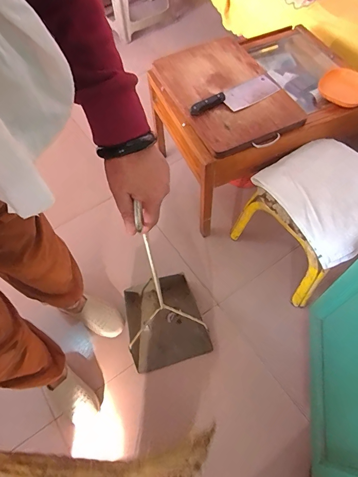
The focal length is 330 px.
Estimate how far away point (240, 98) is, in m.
0.92
